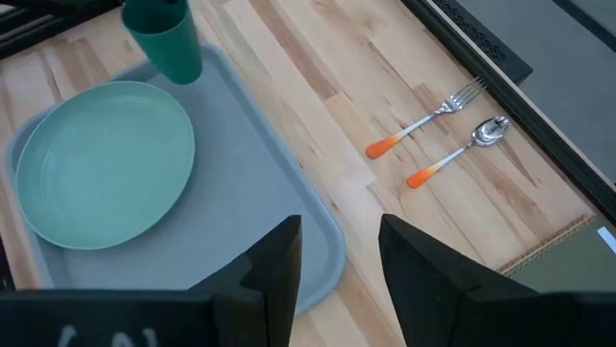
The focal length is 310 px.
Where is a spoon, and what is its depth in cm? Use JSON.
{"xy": [491, 130], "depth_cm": 44.6}
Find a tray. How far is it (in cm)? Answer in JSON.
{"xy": [248, 188], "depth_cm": 44.5}
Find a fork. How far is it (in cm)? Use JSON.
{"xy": [452, 105], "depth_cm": 47.6}
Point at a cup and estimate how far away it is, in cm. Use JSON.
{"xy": [157, 19], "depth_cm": 39.3}
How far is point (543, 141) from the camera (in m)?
0.443
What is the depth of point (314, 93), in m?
0.494
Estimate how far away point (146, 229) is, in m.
0.404
